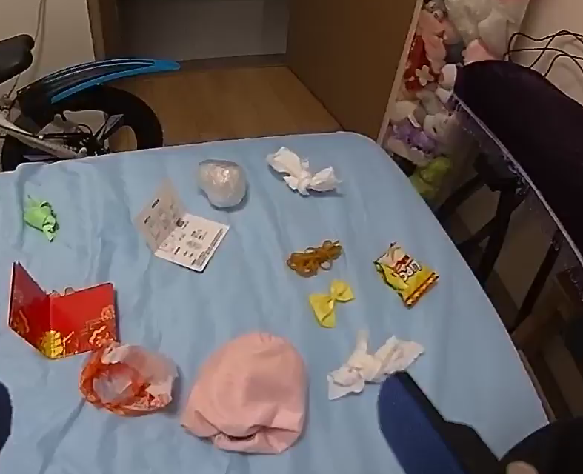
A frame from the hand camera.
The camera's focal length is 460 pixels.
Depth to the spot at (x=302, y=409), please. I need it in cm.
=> 42.9 cm
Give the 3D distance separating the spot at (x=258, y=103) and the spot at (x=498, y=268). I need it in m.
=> 1.087 m
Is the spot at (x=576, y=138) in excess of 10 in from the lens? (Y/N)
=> Y
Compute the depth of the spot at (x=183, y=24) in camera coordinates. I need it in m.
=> 2.255 m
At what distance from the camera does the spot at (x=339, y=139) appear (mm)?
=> 797 mm
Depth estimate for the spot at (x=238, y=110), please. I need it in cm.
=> 169.9 cm
